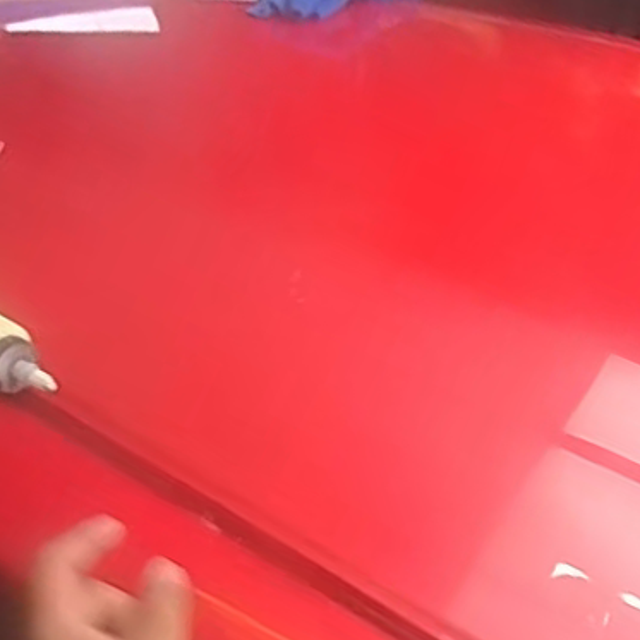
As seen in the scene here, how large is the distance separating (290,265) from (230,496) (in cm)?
40.8

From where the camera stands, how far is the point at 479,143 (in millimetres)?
1713

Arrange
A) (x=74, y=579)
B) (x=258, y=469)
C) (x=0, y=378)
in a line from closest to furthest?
(x=74, y=579) < (x=0, y=378) < (x=258, y=469)

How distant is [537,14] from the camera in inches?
66.79

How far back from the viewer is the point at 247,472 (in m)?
1.620

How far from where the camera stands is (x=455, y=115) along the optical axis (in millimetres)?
1719

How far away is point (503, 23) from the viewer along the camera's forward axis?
5.585 feet

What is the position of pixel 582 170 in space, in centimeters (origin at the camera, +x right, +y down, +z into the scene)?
(46.1, -26.1, 169.2)

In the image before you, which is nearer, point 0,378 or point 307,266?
point 0,378

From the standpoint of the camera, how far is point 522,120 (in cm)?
170.3

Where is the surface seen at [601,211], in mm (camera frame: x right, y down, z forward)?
(493, -188, 1681)

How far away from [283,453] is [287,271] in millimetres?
311

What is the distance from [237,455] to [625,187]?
32.65 inches

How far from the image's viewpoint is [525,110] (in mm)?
1708

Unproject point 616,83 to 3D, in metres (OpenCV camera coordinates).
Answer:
(0.519, -0.412, 1.690)

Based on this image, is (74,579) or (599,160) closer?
(74,579)

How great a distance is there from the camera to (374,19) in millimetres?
1430

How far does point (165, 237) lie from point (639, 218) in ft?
2.678

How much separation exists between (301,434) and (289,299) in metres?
0.235

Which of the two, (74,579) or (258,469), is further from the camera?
(258,469)

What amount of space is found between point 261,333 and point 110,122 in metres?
0.437

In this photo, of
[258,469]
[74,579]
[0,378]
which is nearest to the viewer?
[74,579]

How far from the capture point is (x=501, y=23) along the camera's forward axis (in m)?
1.702
